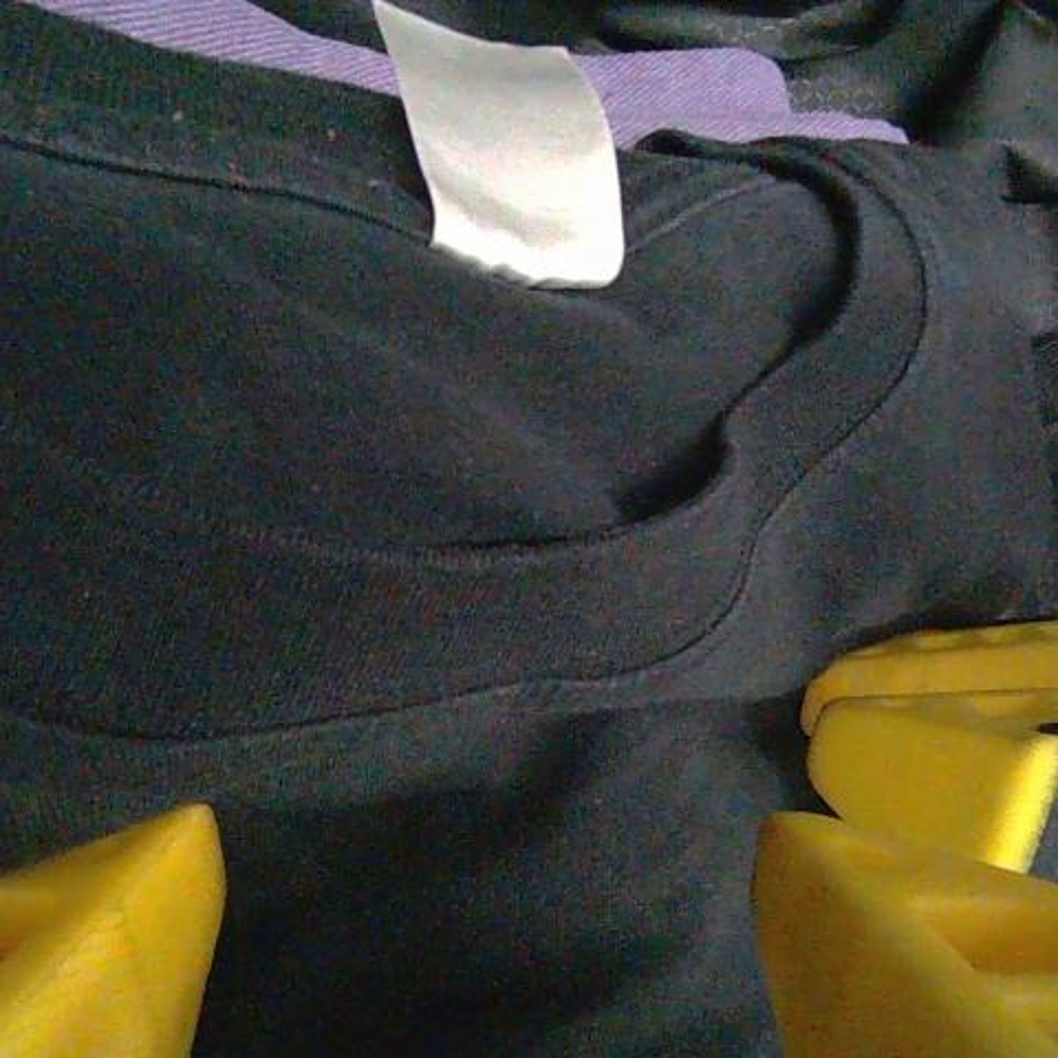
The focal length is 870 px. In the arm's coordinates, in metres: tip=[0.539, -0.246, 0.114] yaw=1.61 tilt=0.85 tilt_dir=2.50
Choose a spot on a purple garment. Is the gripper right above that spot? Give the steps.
Purple garment: pixel (717, 93)
Where the gripper would land: (486, 852)
Error right in the picture ≈ 0.086 m
Error up in the picture ≈ 0.149 m
Picture right, in the arm's axes = (cos(yaw), sin(yaw)) = (cos(1.61), sin(1.61)) = (-0.039, 0.999)
Picture up, in the arm's axes = (-sin(yaw), cos(yaw)) = (-0.999, -0.039)
Move = error right × picture right + error up × picture up = 0.086 × (-0.039, 0.999) + 0.149 × (-0.999, -0.039) = (-0.152, 0.080) m
Goal = tip + move = (0.539, -0.246) + (-0.152, 0.080) = (0.387, -0.166) m
Distance to move = √((-0.152)² + 0.080²) = 0.172 m
Lined up (within 0.02 m)? 0.172 ≥ 0.02, so no
